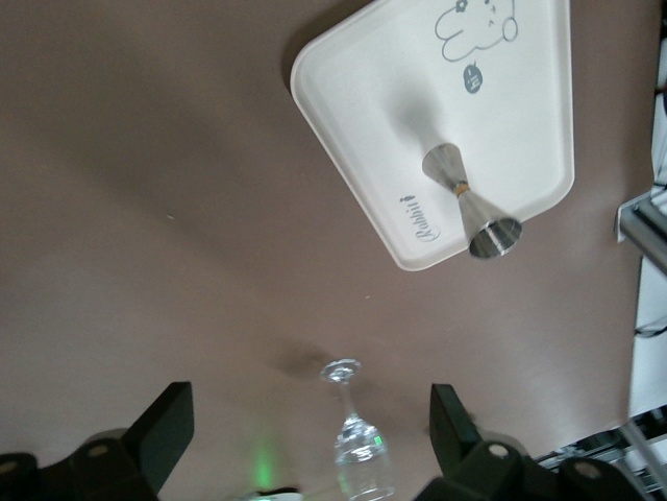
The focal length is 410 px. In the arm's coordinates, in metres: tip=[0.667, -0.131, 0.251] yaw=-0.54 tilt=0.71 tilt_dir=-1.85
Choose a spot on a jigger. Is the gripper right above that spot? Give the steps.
Jigger: at (492, 230)
Spot straight below the gripper: (256, 126)
Offset right in the image ≈ 0.169 m
Offset up in the image ≈ -0.053 m
Image right, in the arm's axes = (cos(yaw), sin(yaw)) = (cos(-0.54), sin(-0.54)) = (0.858, -0.514)
Image up, in the arm's axes = (-sin(yaw), cos(yaw)) = (0.514, 0.858)
Move = offset right × image right + offset up × image up = 0.169 × (0.858, -0.514) + (-0.053) × (0.514, 0.858) = (0.118, -0.132) m
Goal = tip + move = (0.667, -0.131) + (0.118, -0.132) = (0.785, -0.263) m
Distance to move = √(0.118² + (-0.132)²) = 0.177 m
Lined up (within 0.02 m)? 0.177 ≥ 0.02, so no
